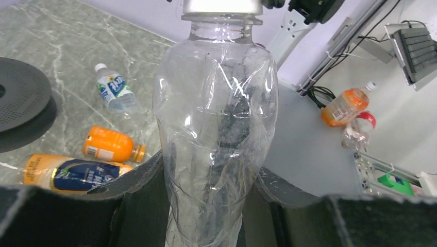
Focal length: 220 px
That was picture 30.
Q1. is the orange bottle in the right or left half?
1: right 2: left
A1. 2

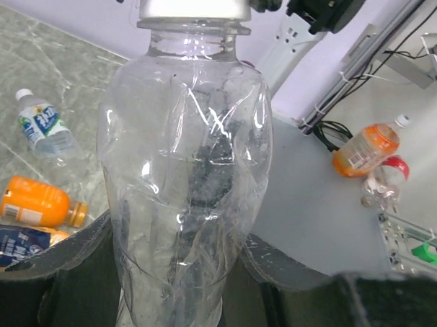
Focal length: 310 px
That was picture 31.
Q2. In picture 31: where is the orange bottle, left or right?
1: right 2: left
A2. 2

